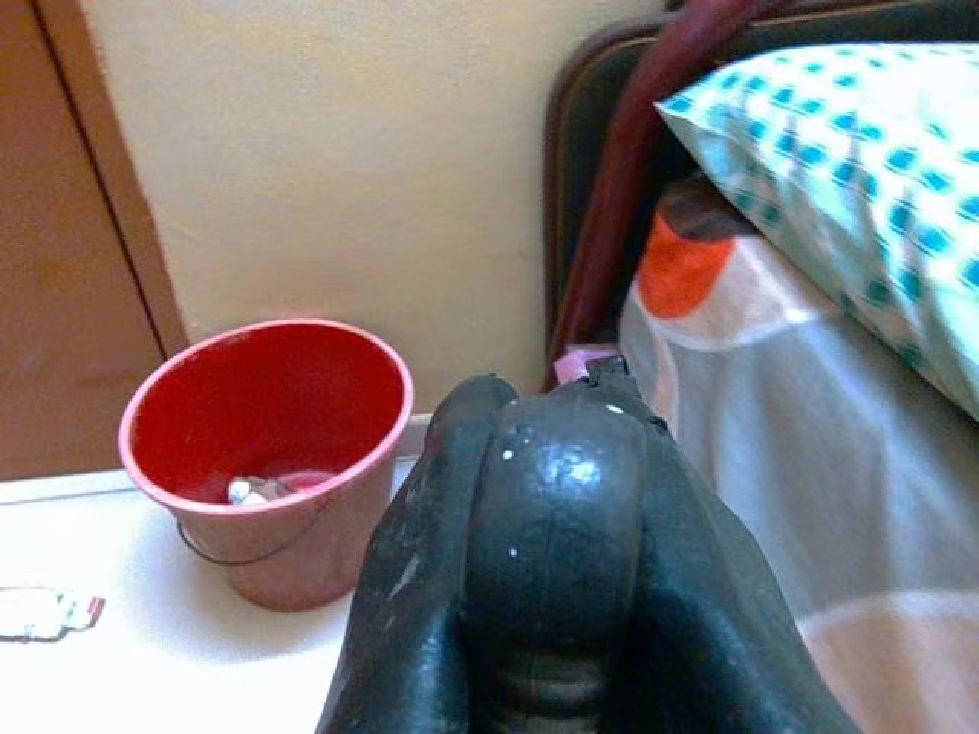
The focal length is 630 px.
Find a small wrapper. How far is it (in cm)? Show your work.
Position in the image: (40, 610)
Endpoints: (52, 587), (52, 641)
Size in pixels = 641 - 587 = 54 px
True size ≈ 6.3 cm
Depth = focal length × true size / size in pixels = 630 × 6.3 / 54 = 73.5 cm
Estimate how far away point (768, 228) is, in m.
0.454
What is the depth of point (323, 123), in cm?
61.6
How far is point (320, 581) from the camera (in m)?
0.742
